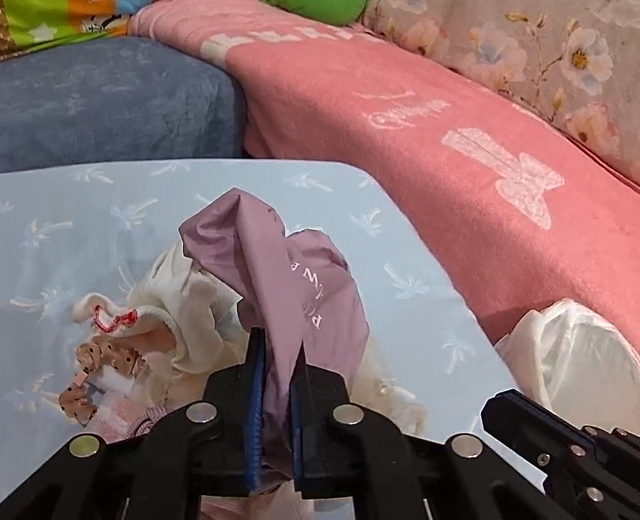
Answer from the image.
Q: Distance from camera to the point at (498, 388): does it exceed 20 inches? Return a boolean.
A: False
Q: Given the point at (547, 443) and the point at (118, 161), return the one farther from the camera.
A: The point at (118, 161)
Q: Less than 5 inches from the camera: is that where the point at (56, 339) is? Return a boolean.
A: False
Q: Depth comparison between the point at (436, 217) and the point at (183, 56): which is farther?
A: The point at (183, 56)
